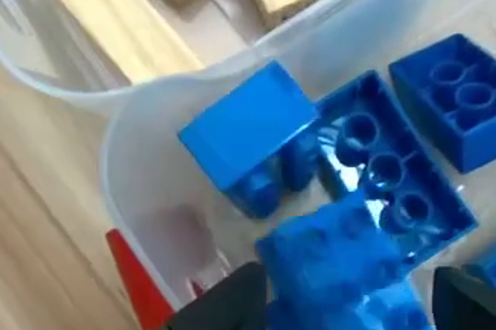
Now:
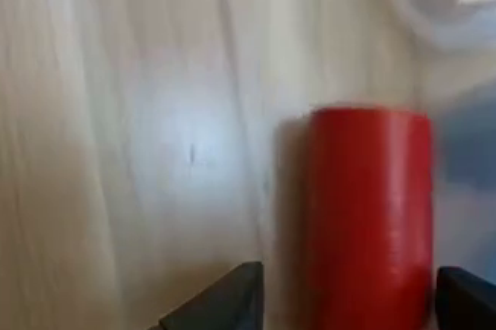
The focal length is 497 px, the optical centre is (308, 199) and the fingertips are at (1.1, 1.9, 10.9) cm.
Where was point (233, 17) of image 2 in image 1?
[50, 209]
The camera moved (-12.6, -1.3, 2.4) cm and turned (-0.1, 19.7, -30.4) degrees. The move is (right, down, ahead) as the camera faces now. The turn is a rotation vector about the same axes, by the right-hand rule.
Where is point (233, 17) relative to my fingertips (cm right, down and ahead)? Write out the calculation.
Same point in image 1: (50, 209)
Lens distortion: small
Corrected for the turn = (50, 209) rotated by (0.1, -19.7, 30.4) degrees = (-173, -13)
Shift in x = -173 − 233 = -406 px
Pixels from centre = -173 − 308 = -481 px
Depth = (focal length × move right − pixels from centre × move ahead) ÷ shift = (497 × (-12.6) − (-481) × 2.4) ÷ (-406) = (-6262.2 − (-1154.4)) ÷ (-406) = -5107.8 ÷ (-406) = 12.6 cm
Right of the camera = (x − centre x) × depth ÷ focal length = (233 − 308) × 12.6 ÷ 497 = -1.9 cm
Down from the camera = (y − centre y) × depth ÷ focal length = (17 − 199) × 12.6 ÷ 497 = -4.6 cm
Offset = (right, down, depth) − fingertips = (-1.9, -4.6, 12.6) − (1.1, 1.9, 10.9) = (-3.0, -6.5, 1.7) cm
Would the fingertips close on that exact spot? no
